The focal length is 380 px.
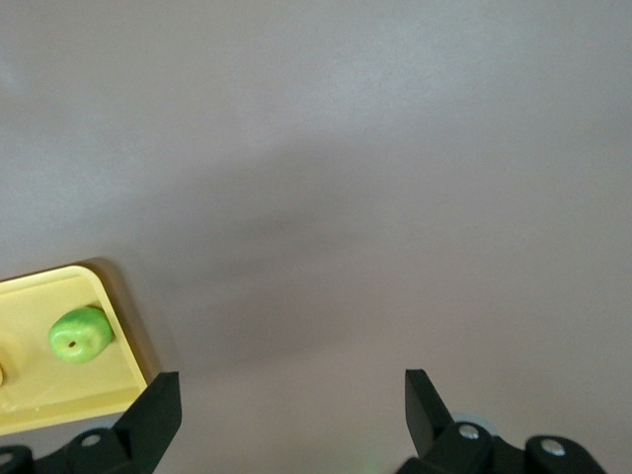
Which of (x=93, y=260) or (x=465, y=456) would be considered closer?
(x=465, y=456)

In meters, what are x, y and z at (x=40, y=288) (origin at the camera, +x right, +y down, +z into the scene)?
(-0.445, 0.081, 0.607)

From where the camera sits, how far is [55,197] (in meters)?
0.570

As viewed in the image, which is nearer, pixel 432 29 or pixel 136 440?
pixel 136 440

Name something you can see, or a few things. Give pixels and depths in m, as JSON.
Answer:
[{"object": "apple", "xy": [80, 333], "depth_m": 0.558}]

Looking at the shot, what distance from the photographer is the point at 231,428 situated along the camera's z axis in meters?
0.689

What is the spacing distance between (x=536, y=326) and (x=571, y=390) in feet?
0.471

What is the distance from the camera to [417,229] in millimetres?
562

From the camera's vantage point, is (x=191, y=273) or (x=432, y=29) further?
(x=191, y=273)

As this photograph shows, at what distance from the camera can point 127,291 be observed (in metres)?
0.612

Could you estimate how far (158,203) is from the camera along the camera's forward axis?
56.5 centimetres

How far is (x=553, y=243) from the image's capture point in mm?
560

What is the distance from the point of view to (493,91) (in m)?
0.500

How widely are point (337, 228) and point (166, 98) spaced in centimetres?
29.9

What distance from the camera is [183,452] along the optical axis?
71.2cm

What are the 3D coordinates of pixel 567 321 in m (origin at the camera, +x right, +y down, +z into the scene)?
(0.392, 0.131, 0.597)

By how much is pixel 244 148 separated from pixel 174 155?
4.02 inches

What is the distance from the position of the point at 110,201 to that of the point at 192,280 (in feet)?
0.554
